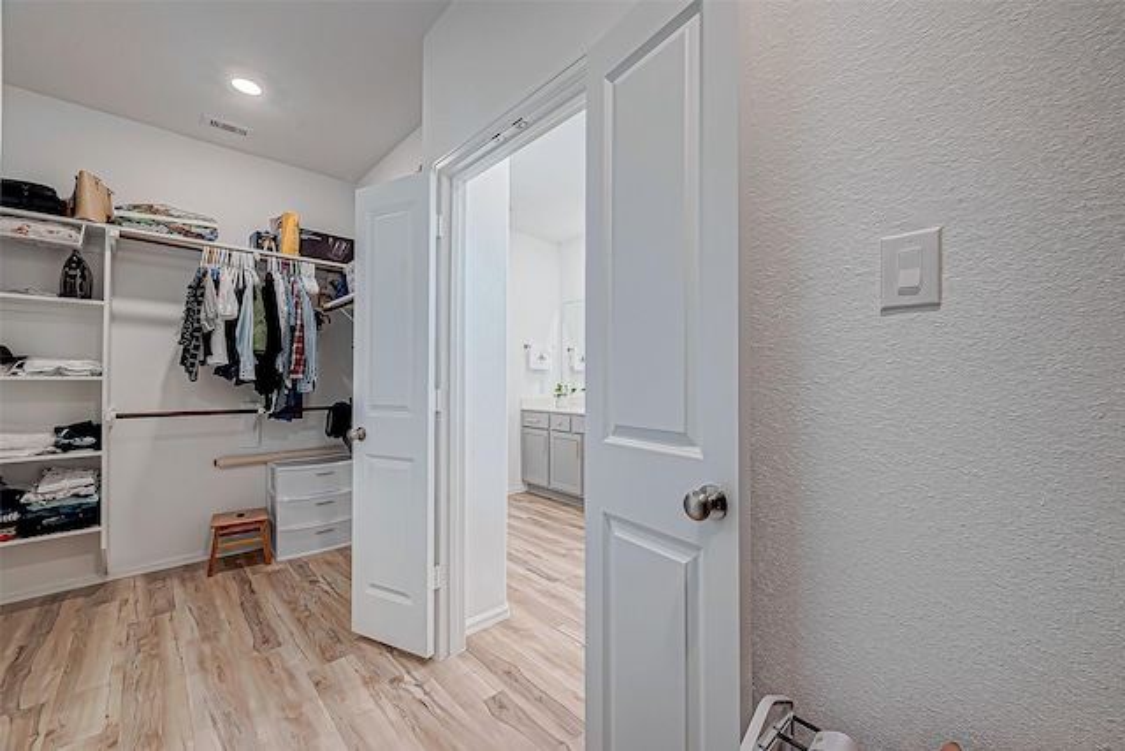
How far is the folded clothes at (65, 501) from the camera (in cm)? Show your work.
Edges: (22, 503), (99, 503)
Physical size ~ 38.6 cm
Size in the image = 99 - 22 = 77 px
Focal length ~ 460 px
Depth = focal length * physical size / size in the image = 460 * 38.6 / 77 = 230.6 cm
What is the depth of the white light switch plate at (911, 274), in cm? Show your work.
Edges: (911, 231), (911, 308)
Physical size ~ 12.2 cm
Size in the image = 308 - 231 = 77 px
Depth = focal length * physical size / size in the image = 460 * 12.2 / 77 = 72.9 cm
